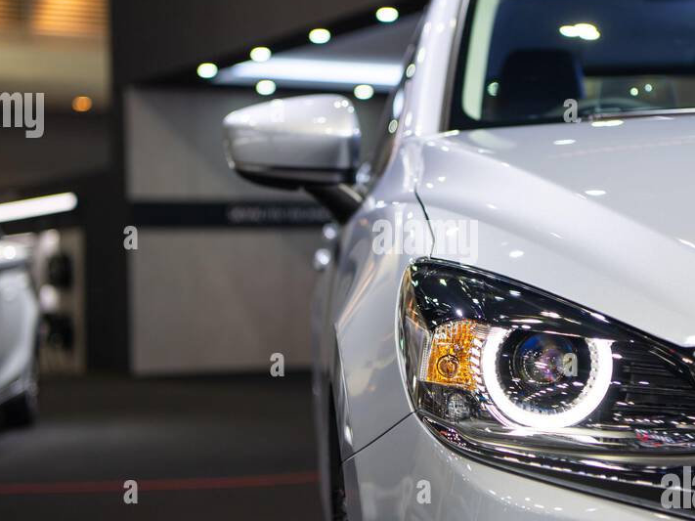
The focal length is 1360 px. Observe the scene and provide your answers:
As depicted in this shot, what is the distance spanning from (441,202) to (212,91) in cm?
1548

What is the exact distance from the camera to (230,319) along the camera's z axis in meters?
17.4

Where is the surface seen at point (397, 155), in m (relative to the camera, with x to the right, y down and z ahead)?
(0.09, -0.19, 2.53)

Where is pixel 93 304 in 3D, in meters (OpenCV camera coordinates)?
(-3.39, 0.59, 18.40)

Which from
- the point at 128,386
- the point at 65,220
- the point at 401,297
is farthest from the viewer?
the point at 65,220

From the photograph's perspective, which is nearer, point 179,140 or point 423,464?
point 423,464

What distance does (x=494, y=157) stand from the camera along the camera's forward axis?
2091 millimetres

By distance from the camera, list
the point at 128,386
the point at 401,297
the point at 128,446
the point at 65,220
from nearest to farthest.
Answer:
the point at 401,297, the point at 128,446, the point at 128,386, the point at 65,220

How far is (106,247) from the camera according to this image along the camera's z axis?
17790 mm

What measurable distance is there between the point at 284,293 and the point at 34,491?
1106 cm

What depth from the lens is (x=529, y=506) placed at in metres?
1.48

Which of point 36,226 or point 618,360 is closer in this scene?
point 618,360

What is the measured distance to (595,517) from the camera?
1454 mm

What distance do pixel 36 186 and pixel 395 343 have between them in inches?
766

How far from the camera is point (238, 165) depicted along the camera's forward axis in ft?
8.96

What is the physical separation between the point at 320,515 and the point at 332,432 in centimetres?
342

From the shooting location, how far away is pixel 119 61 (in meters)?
17.0

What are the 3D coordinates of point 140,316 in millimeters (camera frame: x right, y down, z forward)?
(-2554, 690, 16992)

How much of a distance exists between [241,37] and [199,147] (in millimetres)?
3437

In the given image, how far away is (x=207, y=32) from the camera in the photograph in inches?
584

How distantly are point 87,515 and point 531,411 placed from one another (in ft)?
15.1

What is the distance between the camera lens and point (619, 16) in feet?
10.1

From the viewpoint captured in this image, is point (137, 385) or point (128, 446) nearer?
point (128, 446)
